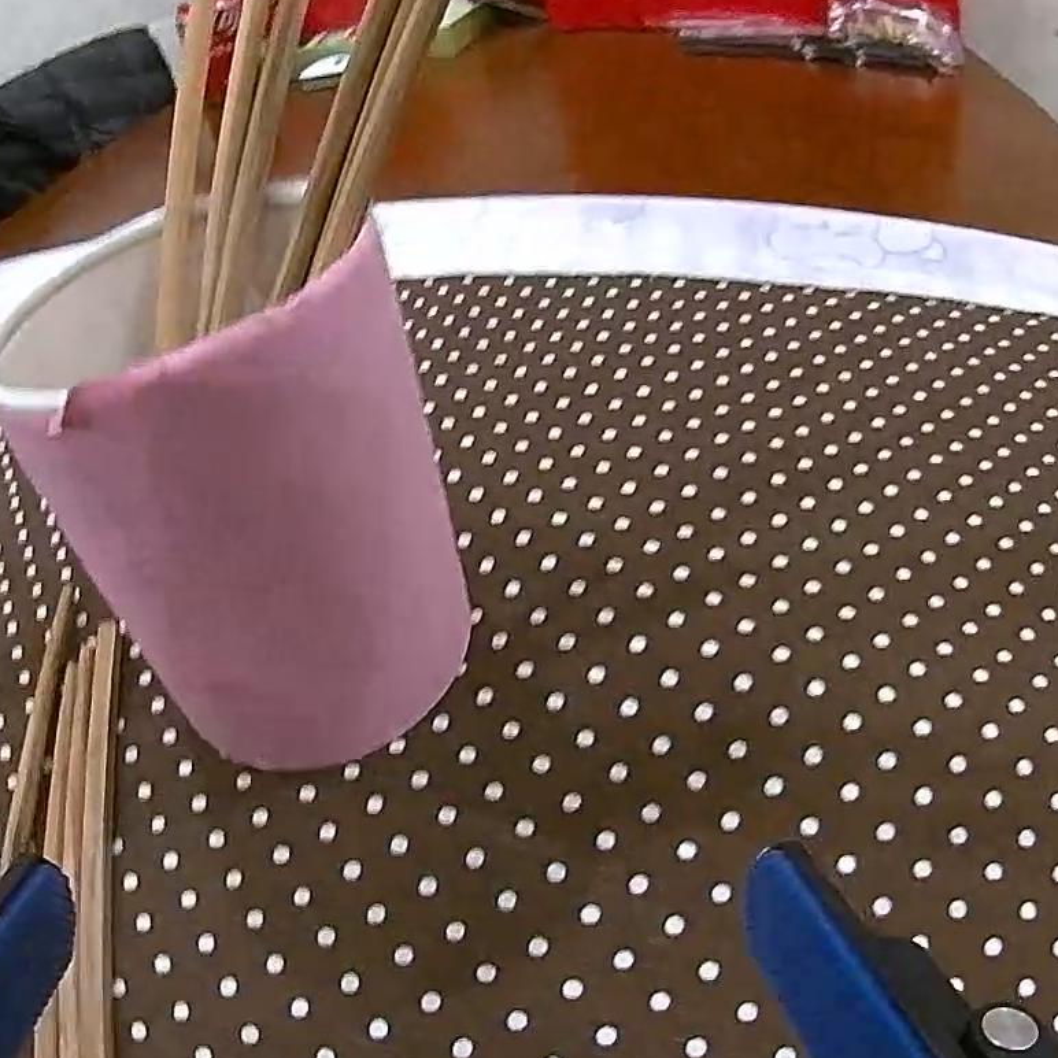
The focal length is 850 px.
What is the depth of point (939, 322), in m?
0.256
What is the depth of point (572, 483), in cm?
23.9
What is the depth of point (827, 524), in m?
0.208
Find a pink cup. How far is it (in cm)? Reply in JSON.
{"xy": [250, 487], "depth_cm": 13.6}
